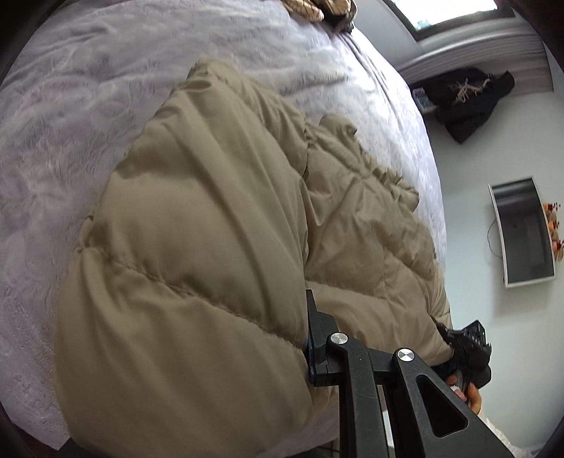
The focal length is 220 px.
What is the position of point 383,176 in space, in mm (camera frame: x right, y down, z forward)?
(129, -83, 255)

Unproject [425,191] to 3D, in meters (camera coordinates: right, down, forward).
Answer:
(0.501, -0.173, 0.647)

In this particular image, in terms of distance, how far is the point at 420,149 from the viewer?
766mm

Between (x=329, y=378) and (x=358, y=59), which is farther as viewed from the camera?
(x=358, y=59)

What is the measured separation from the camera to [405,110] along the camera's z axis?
0.811 metres

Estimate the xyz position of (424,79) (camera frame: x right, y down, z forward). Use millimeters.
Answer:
(1186, -1367, 1176)

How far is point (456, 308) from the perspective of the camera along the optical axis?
1.070 meters

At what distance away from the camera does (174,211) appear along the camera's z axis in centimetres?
6.9

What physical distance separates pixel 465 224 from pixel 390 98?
1.121 metres

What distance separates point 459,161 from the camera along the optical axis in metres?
1.293

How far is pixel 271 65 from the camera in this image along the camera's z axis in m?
0.276

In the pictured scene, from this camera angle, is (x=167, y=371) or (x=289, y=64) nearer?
(x=167, y=371)

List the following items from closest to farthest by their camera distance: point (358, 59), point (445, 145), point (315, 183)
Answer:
point (315, 183), point (358, 59), point (445, 145)

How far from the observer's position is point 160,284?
0.061 meters

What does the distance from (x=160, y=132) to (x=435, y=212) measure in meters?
0.852

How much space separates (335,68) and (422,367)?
58.1 centimetres

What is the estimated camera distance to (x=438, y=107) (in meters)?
1.256

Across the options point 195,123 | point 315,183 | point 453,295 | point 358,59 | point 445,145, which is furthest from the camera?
point 445,145

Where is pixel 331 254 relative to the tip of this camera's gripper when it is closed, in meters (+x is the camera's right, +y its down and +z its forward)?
(0.036, -0.024, 0.031)

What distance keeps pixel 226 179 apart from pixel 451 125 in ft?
6.973

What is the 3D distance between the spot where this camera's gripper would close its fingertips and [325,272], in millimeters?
43

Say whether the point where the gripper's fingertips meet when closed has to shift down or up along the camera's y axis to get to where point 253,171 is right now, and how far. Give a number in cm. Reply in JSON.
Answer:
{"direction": "up", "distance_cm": 6.8}

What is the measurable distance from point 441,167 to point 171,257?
2.048 m

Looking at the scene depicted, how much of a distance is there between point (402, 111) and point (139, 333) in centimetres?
112.0

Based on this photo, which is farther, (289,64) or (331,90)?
(331,90)

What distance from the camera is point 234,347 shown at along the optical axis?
6.0 cm

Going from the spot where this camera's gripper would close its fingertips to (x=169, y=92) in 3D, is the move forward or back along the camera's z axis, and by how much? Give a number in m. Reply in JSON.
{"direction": "forward", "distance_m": 0.036}
